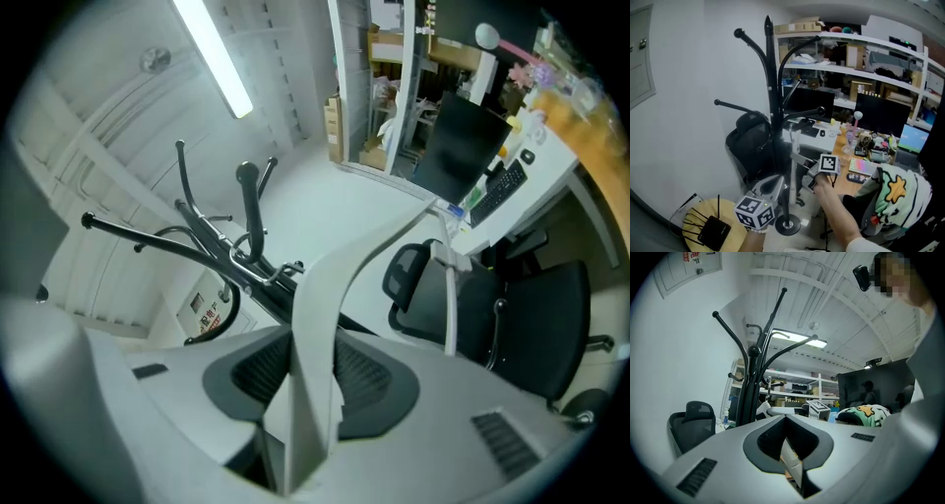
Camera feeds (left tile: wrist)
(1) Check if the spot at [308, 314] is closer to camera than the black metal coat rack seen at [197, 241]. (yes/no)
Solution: yes
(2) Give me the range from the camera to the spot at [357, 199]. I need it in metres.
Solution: 1.269 metres
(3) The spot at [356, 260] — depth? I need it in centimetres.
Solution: 12.1 centimetres
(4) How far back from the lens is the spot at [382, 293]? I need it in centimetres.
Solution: 74.0 centimetres
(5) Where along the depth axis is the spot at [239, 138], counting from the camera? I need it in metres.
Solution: 1.380 metres
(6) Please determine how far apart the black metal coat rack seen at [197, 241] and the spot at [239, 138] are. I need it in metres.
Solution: 1.840 metres
